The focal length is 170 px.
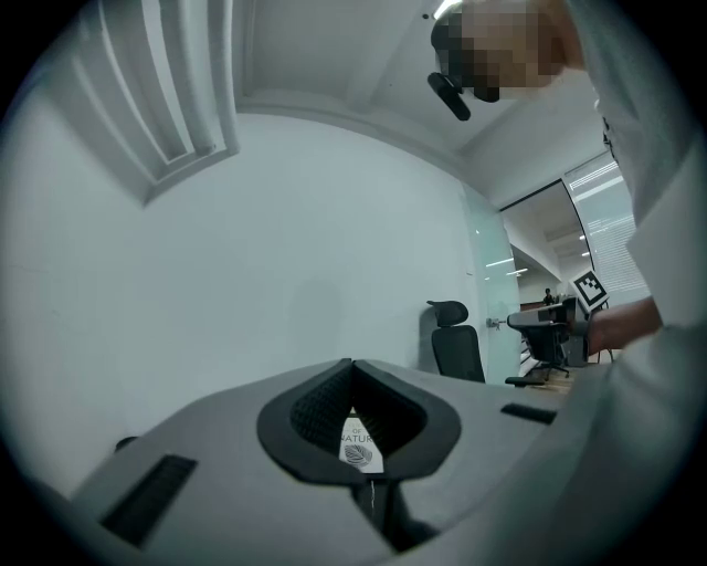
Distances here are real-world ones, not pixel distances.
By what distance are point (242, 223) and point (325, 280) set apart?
1.695 feet

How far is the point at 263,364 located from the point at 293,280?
41.5 centimetres

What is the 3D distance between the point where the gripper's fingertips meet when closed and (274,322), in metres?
0.714

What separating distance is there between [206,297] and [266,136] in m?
1.105

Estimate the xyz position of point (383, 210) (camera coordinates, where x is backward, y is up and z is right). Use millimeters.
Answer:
(-1042, 468, 208)

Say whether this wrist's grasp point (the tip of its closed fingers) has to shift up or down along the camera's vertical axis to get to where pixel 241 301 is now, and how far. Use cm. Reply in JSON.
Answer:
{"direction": "down", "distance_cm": 3.7}

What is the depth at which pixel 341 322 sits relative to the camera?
2.688 ft

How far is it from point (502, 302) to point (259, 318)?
1.979 m

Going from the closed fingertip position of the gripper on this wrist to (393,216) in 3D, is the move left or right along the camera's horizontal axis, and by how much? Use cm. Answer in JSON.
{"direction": "right", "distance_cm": 27.1}

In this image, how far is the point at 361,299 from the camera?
2.878 feet

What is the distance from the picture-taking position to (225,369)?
588 mm

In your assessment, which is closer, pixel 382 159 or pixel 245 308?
pixel 245 308

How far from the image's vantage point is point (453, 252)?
1.216m

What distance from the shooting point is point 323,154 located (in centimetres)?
97.3

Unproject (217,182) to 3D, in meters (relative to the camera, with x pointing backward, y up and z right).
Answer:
(-0.707, 0.558, -0.765)

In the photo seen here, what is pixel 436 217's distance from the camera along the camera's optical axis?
4.034 feet

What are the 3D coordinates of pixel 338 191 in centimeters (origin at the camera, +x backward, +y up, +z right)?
(-95.4, 55.3, -8.5)

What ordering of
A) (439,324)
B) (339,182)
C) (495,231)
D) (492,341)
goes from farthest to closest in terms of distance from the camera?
(495,231) > (492,341) > (339,182) > (439,324)

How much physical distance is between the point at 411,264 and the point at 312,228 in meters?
0.647

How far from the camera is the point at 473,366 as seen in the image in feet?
2.809

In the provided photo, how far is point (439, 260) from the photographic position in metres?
1.136

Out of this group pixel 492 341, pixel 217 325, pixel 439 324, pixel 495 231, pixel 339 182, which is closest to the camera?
pixel 217 325

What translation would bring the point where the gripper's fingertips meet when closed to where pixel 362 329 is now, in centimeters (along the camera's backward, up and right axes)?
(-73.8, -20.1, 4.7)

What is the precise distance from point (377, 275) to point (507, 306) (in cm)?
151.6

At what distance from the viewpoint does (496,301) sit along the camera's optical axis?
1.274m

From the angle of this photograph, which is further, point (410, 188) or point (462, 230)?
point (462, 230)

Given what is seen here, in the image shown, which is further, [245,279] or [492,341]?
[492,341]
